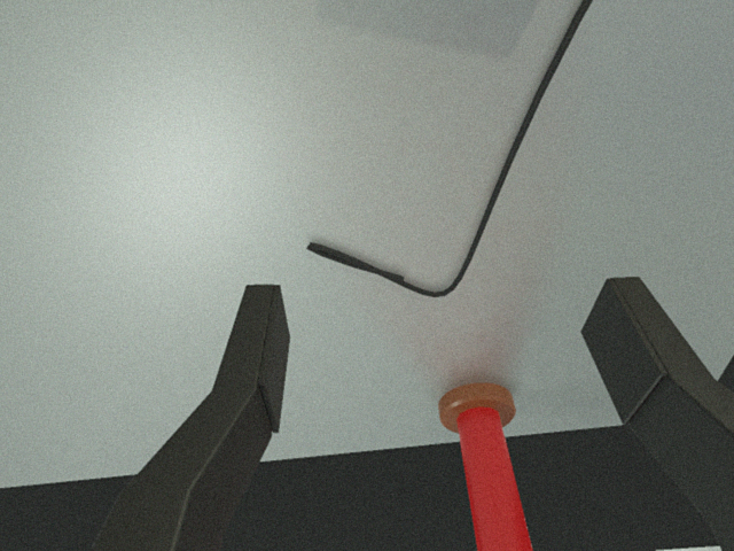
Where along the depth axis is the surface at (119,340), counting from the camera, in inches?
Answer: 18.4 in.
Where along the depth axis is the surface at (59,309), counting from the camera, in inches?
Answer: 17.0 in.
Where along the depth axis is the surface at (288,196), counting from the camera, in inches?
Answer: 13.7 in.
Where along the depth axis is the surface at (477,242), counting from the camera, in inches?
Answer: 14.8 in.
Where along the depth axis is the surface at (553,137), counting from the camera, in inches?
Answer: 12.5 in.
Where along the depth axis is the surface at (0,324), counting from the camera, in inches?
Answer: 17.6 in.
